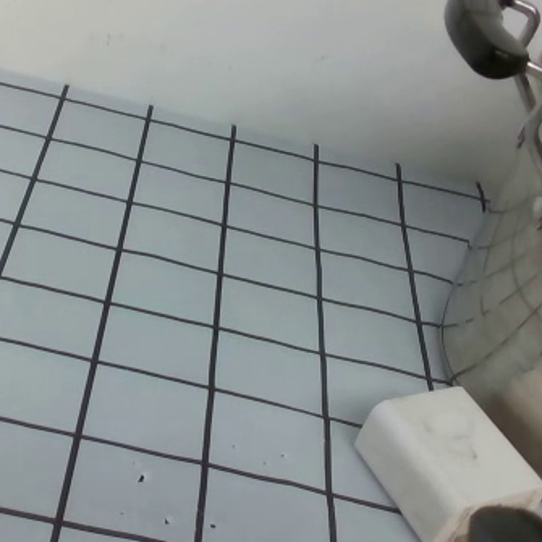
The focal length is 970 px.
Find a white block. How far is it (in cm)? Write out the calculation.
Position in the image: (432, 447)
Endpoints: (395, 499), (496, 428)
Span in the image = sqrt((496 - 395)**2 + (499 - 428)**2) = 123 px
Real span ~ 4.7 cm
Depth = focal length * real span / span in the image = 970 * 4.7 / 123 = 37.1 cm
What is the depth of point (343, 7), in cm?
50.4
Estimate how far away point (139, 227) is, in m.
0.477
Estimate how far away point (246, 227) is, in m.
0.495
